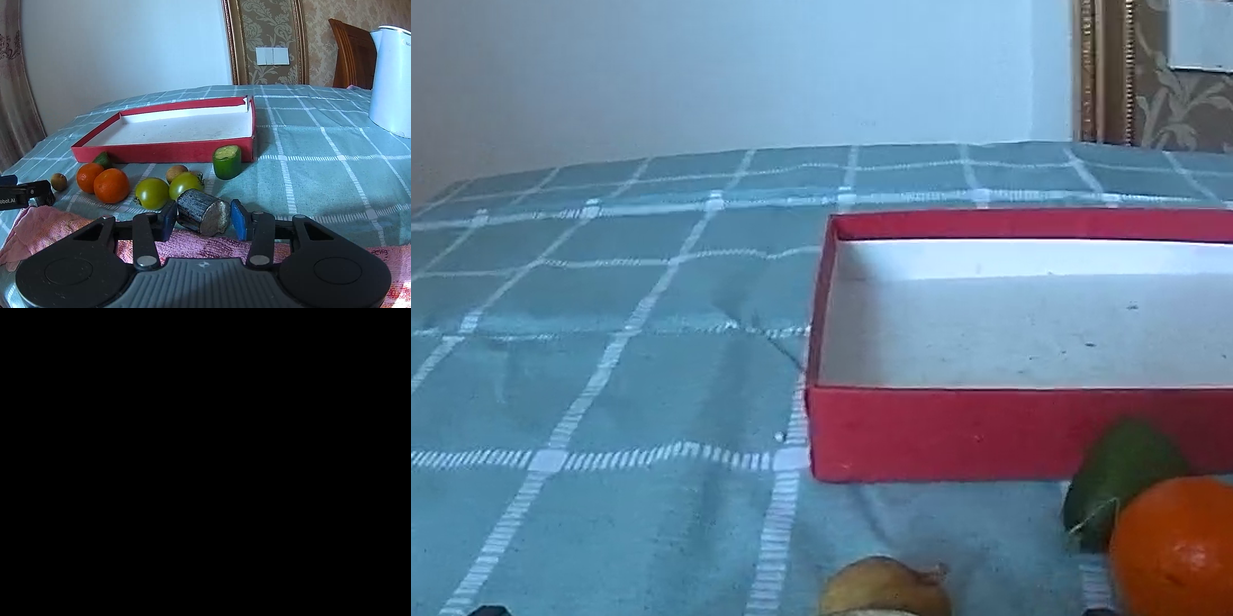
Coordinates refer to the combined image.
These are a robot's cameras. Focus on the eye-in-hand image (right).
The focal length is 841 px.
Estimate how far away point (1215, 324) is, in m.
0.348
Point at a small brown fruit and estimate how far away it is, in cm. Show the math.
Pixel: (886, 588)
Opposite edges: (825, 581), (951, 598)
Apparent size = √((951 - 825)² + (598 - 581)²) = 127 px
Physical size ≈ 3.1 cm
Depth = focal length × physical size / apparent size = 841 × 3.1 / 127 = 20.5 cm
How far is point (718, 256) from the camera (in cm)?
46.7
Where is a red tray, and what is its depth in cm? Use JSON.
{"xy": [1047, 436], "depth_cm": 24.6}
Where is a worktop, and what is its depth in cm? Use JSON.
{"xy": [484, 431], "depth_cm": 31.1}
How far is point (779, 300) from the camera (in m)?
0.401
